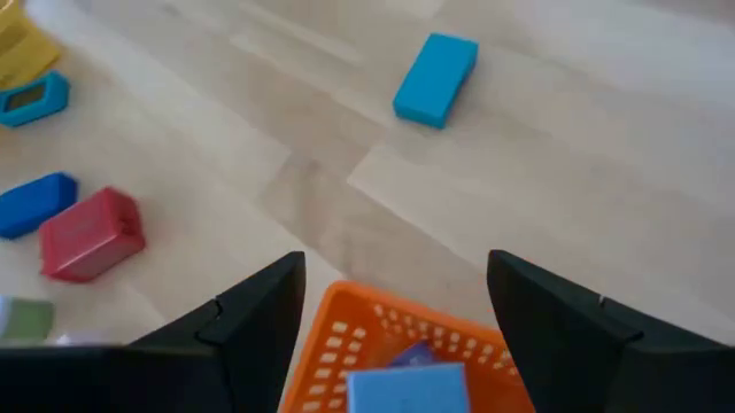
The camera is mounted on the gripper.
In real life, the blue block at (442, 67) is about six centimetres long.
